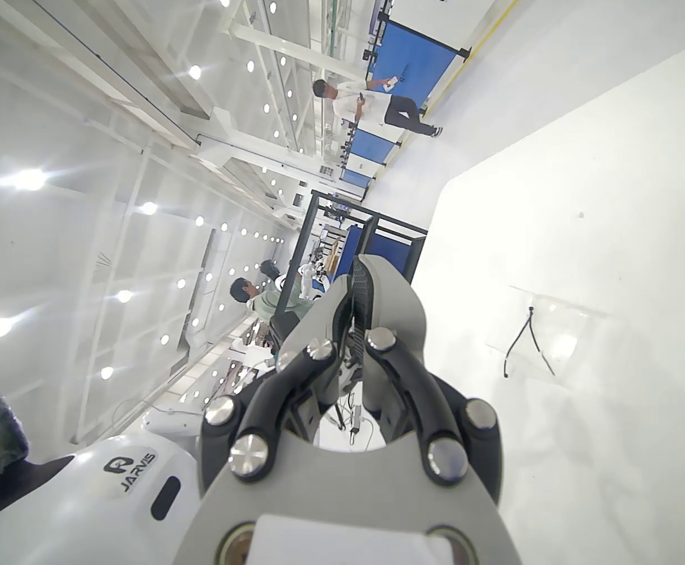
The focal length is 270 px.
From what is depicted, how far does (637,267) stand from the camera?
0.236 m

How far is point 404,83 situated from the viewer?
13.090 ft

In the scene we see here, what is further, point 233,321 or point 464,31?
point 233,321

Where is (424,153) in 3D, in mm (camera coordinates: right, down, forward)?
(1231, -1887, 3834)

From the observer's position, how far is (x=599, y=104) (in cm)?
32.0

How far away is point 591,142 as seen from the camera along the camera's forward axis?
1.057 ft

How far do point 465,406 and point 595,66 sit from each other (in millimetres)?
2033

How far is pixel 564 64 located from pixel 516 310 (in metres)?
2.014

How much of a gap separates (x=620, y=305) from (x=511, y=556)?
1.024ft

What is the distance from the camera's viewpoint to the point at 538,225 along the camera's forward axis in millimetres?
379

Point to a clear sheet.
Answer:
(567, 318)

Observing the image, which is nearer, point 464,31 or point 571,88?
point 571,88

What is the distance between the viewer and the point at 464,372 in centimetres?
44.2

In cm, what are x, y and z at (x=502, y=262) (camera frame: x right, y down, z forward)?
(26.6, -3.3, 43.4)

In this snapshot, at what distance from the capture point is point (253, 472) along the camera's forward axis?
2.18 inches

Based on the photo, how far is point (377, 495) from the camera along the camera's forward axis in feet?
0.175

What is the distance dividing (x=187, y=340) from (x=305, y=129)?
5517 millimetres
